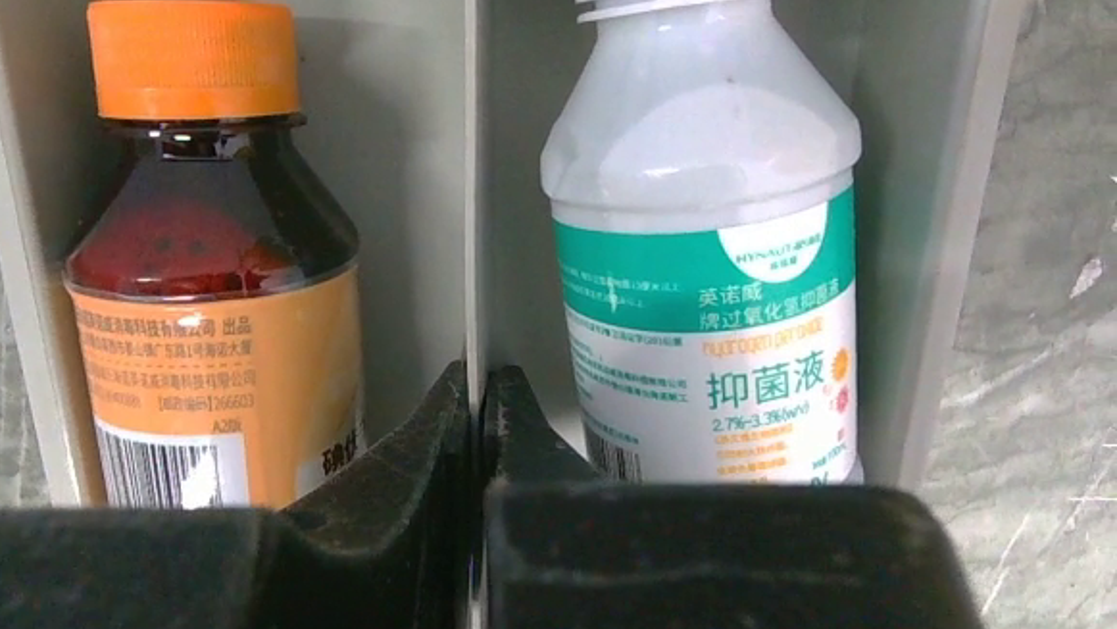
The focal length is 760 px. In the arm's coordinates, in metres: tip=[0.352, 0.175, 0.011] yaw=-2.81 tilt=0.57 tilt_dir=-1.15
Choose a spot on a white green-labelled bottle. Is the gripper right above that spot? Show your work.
White green-labelled bottle: at (696, 166)
Where the gripper would land: (501, 365)
Offset right in the picture: about 0.028 m
Offset up in the picture: about 0.047 m
Picture right, in the arm's axes = (cos(yaw), sin(yaw)) = (cos(-2.81), sin(-2.81)) = (-0.946, -0.326)
Picture up, in the arm's axes = (-sin(yaw), cos(yaw)) = (0.326, -0.946)
Move = offset right * picture right + offset up * picture up = 0.028 * (-0.946, -0.326) + 0.047 * (0.326, -0.946) = (-0.011, -0.054) m
New position = tip + move = (0.352, 0.175) + (-0.011, -0.054) = (0.341, 0.121) m
Distance to move = sqrt((-0.011)^2 + (-0.054)^2) = 0.055 m
Lined up (within 0.02 m)? 0.055 >= 0.02, so no
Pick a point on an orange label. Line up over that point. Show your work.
Orange label: at (225, 402)
Where the gripper would land: (501, 365)
Offset right in the picture: about -0.037 m
Offset up in the picture: about 0.013 m (measured parallel to the ground, though from here the point appears below the landing spot)
Picture right, in the arm's axes = (cos(yaw), sin(yaw)) = (cos(-2.81), sin(-2.81)) = (-0.946, -0.326)
Picture up, in the arm's axes = (-sin(yaw), cos(yaw)) = (0.326, -0.946)
Move = offset right * picture right + offset up * picture up = -0.037 * (-0.946, -0.326) + 0.013 * (0.326, -0.946) = (0.039, 0.000) m
New position = tip + move = (0.352, 0.175) + (0.039, 0.000) = (0.391, 0.175) m
Distance to move = sqrt(0.039^2 + 0.000^2) = 0.039 m
Lined up before moving (within 0.02 m)? 0.039 >= 0.02, so no
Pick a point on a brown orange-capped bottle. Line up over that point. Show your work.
Brown orange-capped bottle: at (214, 274)
Where the gripper would land: (501, 365)
Offset right in the picture: about -0.037 m
Offset up in the picture: about 0.032 m
Picture right, in the arm's axes = (cos(yaw), sin(yaw)) = (cos(-2.81), sin(-2.81)) = (-0.946, -0.326)
Picture up, in the arm's axes = (-sin(yaw), cos(yaw)) = (0.326, -0.946)
Move = offset right * picture right + offset up * picture up = -0.037 * (-0.946, -0.326) + 0.032 * (0.326, -0.946) = (0.045, -0.018) m
New position = tip + move = (0.352, 0.175) + (0.045, -0.018) = (0.397, 0.157) m
Distance to move = sqrt(0.045^2 + (-0.018)^2) = 0.048 m
Lined up before moving (within 0.02 m)? 0.048 >= 0.02, so no
